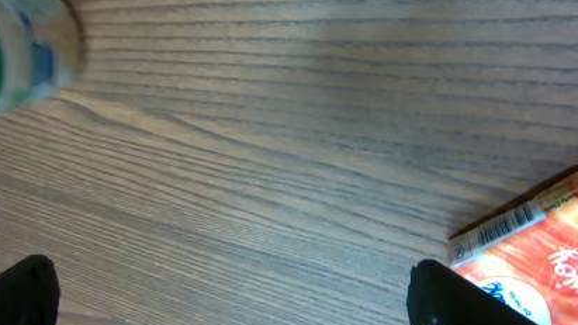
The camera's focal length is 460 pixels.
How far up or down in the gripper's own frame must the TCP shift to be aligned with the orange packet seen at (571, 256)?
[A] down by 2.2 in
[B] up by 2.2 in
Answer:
[A]
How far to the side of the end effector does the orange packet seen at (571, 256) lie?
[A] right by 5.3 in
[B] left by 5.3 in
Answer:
[A]
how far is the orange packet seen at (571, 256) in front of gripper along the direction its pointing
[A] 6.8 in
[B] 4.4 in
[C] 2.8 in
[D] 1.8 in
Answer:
[C]
